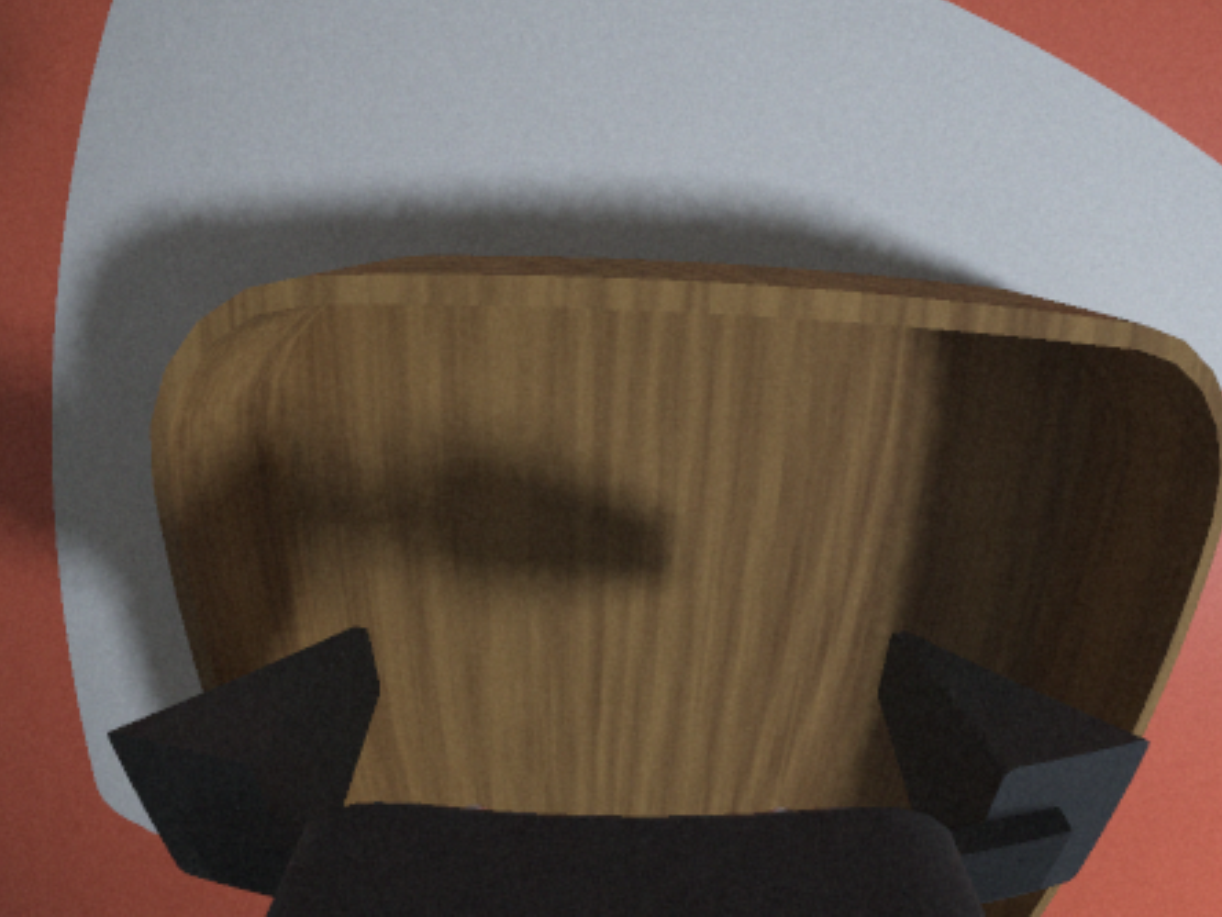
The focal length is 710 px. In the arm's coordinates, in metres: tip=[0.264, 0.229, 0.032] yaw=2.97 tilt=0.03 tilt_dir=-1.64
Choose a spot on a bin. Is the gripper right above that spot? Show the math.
Bin: at (681, 516)
Going straight down, the gripper lands at: (630, 575)
Offset right in the picture ≈ 0.012 m
Offset up in the picture ≈ 0.015 m
Picture right, in the arm's axes = (cos(yaw), sin(yaw)) = (cos(2.97), sin(2.97)) = (-0.985, 0.171)
Picture up, in the arm's axes = (-sin(yaw), cos(yaw)) = (-0.171, -0.985)
Move = offset right × picture right + offset up × picture up = 0.012 × (-0.985, 0.171) + 0.015 × (-0.171, -0.985) = (-0.014, -0.013) m
Target = tip + move = (0.264, 0.229) + (-0.014, -0.013) = (0.250, 0.216) m
Distance to move = √((-0.014)² + (-0.013)²) = 0.019 m
Lined up (within 0.02 m)? 0.019 < 0.02, so yes
